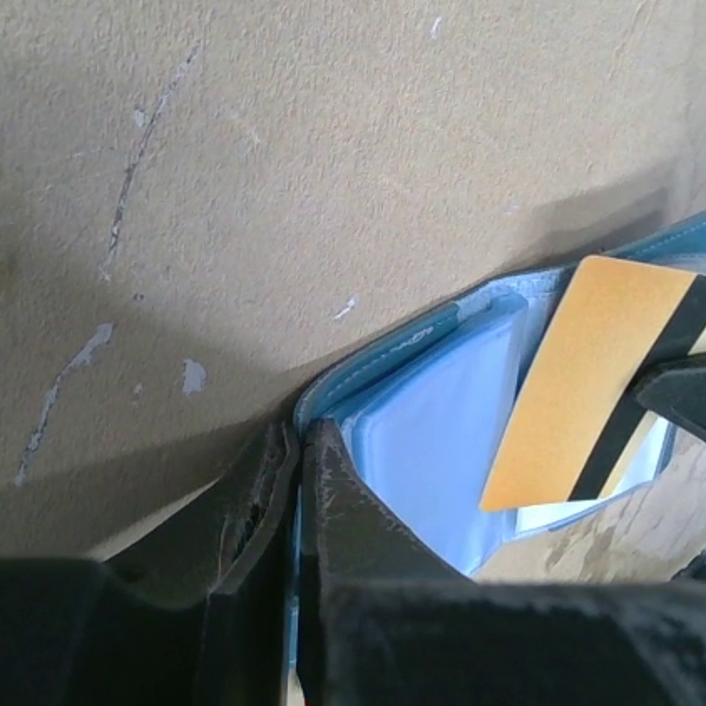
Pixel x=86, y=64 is 0 millimetres above the tabletop.
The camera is 101 millimetres above the tabletop.
